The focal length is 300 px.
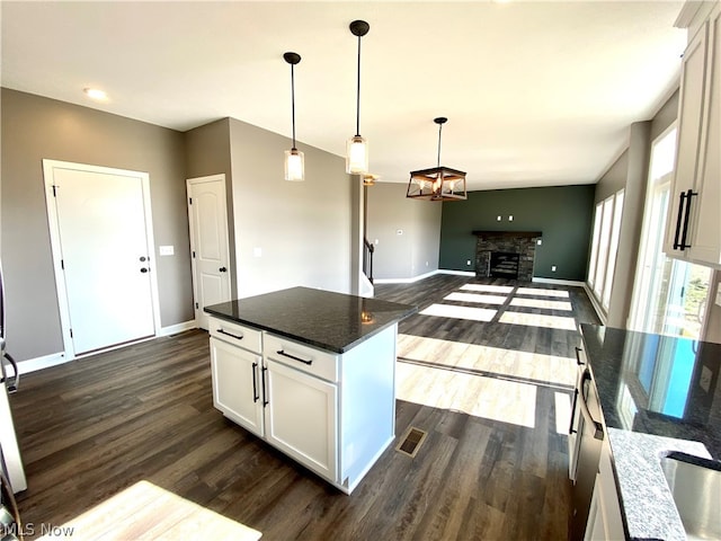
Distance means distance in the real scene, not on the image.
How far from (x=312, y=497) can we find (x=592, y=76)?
3603 millimetres

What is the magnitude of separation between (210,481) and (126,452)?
0.69 m

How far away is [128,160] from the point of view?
140 inches

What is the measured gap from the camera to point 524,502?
1640 millimetres

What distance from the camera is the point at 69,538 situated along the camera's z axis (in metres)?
1.02

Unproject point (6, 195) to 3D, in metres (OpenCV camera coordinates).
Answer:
(-3.28, -0.69, 2.80)

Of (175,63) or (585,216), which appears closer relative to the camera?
(175,63)

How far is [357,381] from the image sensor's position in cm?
164

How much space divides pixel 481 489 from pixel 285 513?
109 centimetres

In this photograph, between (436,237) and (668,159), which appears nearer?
(668,159)

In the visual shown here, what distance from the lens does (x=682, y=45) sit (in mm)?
1985

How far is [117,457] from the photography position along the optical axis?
1.93m

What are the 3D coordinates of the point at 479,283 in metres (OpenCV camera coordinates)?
(3.22, 0.35, 8.20)

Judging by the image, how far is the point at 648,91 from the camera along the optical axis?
265cm

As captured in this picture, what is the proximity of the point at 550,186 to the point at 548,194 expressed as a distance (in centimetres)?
21

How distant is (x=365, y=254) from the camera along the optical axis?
7.84 meters

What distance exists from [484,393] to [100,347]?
4.21 metres

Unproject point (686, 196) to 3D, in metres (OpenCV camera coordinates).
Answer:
(1.52, -0.34, 1.41)

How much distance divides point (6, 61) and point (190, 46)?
1523 mm

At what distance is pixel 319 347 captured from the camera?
153 centimetres

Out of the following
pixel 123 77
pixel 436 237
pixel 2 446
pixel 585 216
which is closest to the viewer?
pixel 2 446

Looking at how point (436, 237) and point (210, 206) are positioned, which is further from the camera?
point (436, 237)

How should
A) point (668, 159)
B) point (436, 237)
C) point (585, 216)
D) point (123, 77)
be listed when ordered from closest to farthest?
point (123, 77) → point (668, 159) → point (585, 216) → point (436, 237)
